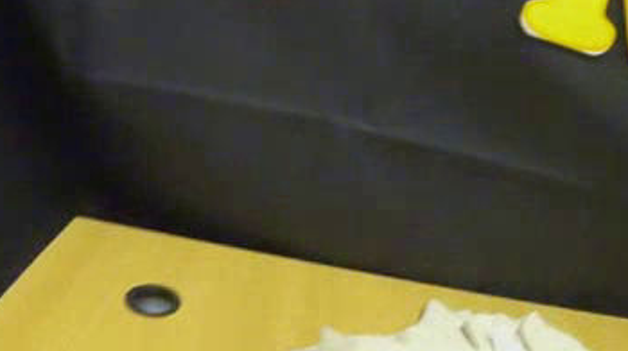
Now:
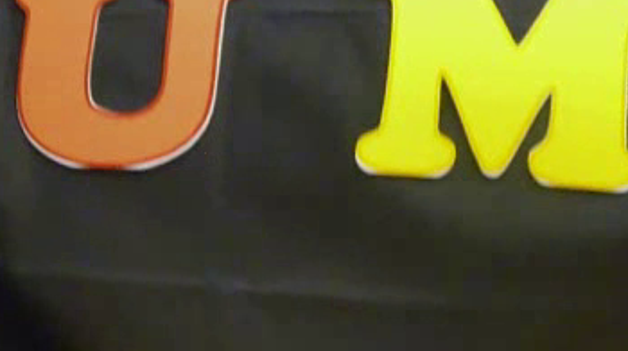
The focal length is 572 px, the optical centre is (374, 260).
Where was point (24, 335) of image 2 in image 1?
[78, 155]
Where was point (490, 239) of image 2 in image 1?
[622, 128]
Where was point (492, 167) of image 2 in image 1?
out of view
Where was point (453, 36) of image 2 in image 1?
out of view
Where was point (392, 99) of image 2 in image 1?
out of view
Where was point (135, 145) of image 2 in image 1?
out of view
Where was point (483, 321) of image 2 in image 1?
[589, 210]
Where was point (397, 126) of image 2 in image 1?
out of view
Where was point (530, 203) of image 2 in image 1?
out of view
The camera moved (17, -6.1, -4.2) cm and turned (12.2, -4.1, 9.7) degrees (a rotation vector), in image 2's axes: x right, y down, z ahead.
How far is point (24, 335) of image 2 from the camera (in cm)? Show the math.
Match in image 1: (78, 155)
Lens distortion: too large to triangulate
Estimated depth ≈ 66.8 cm
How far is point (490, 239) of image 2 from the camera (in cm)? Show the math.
Match in image 1: (622, 128)
Lens distortion: too large to triangulate
Estimated depth ≈ 64.5 cm
